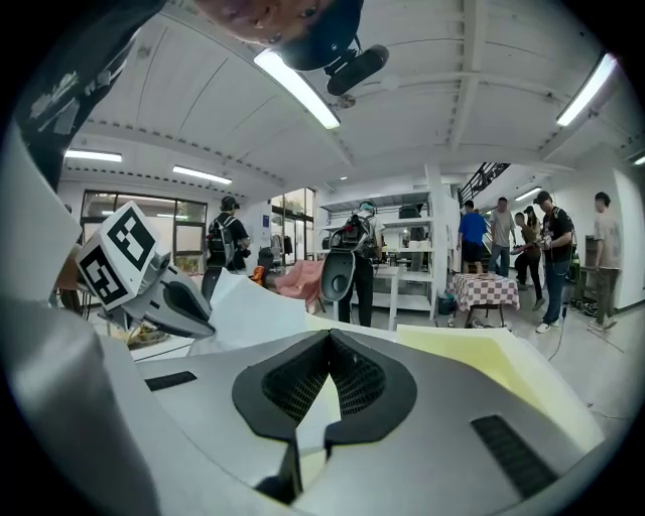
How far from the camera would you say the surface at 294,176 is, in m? I'd say 3.488 m.
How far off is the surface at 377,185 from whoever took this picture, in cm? I'd say 571.4 cm.
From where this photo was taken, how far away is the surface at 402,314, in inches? The camera is 83.7 in from the surface at 402,314.
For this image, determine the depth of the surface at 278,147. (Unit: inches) Maybe 90.3 in.
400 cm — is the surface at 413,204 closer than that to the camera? yes
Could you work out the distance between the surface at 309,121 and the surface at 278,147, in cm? They're about 100.4 cm apart.
